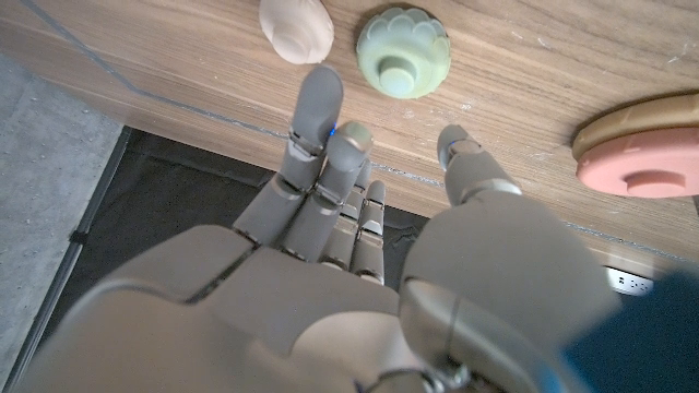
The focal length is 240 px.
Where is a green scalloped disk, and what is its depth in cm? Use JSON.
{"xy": [403, 51], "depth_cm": 15.1}
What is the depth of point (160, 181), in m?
0.60
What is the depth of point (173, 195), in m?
0.60
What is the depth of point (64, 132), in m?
0.50
